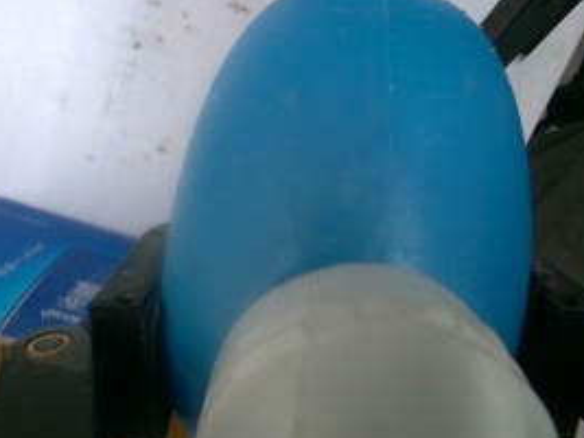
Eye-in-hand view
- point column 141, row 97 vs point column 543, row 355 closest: Point column 543, row 355.
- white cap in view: Y.
